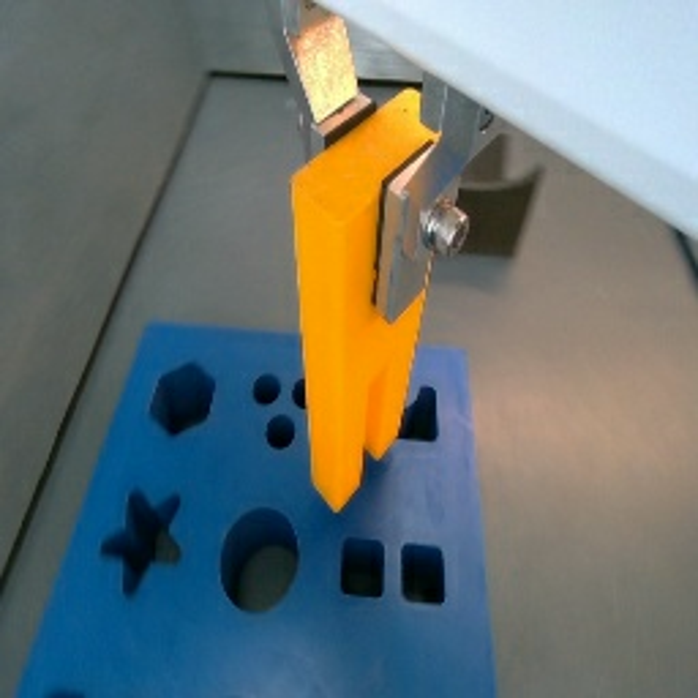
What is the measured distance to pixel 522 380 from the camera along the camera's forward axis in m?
0.345

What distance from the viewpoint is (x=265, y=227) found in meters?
0.429

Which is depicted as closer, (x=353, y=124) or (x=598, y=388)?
(x=353, y=124)

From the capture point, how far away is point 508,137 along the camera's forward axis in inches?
17.34

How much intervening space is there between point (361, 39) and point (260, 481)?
1.520 feet

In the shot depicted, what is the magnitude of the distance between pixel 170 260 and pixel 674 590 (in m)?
0.439

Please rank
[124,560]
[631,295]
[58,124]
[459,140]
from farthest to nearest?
1. [631,295]
2. [58,124]
3. [124,560]
4. [459,140]

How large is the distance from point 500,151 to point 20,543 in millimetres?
483

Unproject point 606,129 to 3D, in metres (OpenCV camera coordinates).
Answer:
(0.039, -0.025, 0.062)

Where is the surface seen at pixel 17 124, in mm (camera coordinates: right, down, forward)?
(-243, -129, 318)

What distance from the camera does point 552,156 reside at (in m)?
0.488

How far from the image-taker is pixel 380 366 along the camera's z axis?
0.559 feet

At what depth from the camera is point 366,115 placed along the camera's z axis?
12.9 cm

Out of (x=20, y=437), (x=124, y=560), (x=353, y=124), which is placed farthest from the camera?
(x=20, y=437)

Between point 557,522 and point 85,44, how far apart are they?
0.487 meters

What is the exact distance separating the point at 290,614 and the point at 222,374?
0.125m

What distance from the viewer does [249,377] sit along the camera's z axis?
0.286m

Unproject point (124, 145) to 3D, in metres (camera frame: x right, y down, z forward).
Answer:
(-0.213, -0.152, 0.416)

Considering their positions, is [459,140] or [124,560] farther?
[124,560]

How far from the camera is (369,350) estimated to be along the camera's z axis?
0.510 feet

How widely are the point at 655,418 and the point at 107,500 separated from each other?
15.33 inches

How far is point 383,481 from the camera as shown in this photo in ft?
0.827

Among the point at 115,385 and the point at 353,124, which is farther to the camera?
the point at 115,385
